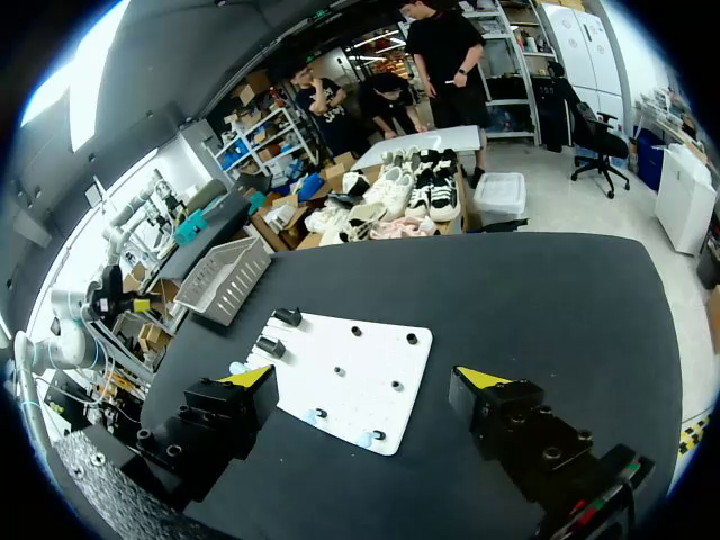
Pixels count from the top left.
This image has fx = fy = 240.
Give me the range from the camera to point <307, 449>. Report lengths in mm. 238 mm
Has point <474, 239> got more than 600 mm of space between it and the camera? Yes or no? no
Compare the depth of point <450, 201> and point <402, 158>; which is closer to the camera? point <450, 201>
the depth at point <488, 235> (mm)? 352 mm
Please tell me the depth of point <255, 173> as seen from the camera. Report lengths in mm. 3754 mm
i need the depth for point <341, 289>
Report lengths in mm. 408 mm
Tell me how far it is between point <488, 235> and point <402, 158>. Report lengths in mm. 985 mm
